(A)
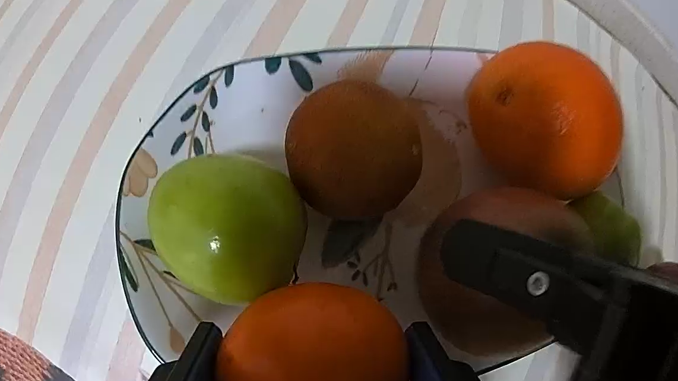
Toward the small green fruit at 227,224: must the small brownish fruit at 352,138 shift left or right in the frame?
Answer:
left
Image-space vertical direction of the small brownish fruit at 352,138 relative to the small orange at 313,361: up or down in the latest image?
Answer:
up
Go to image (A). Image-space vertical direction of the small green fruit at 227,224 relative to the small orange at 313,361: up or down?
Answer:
up
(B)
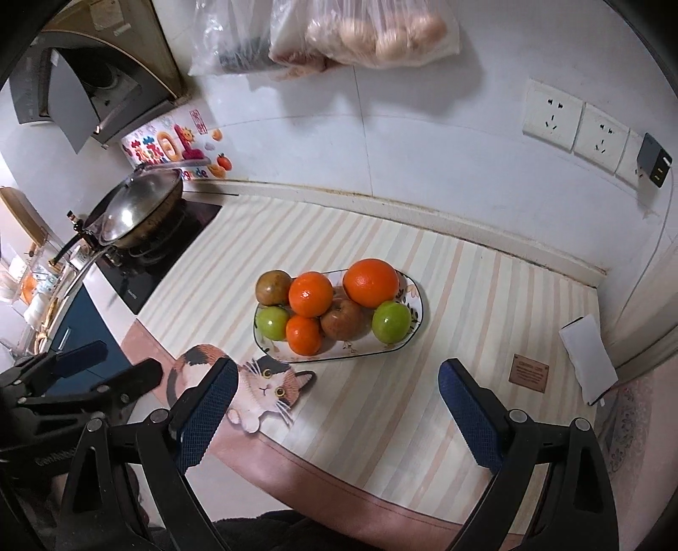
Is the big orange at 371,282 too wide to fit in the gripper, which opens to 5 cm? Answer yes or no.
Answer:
yes
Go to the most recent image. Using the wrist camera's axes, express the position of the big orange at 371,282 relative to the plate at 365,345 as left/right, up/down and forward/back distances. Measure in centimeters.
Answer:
0.5 to the right / 9.5 up / 1.4 back
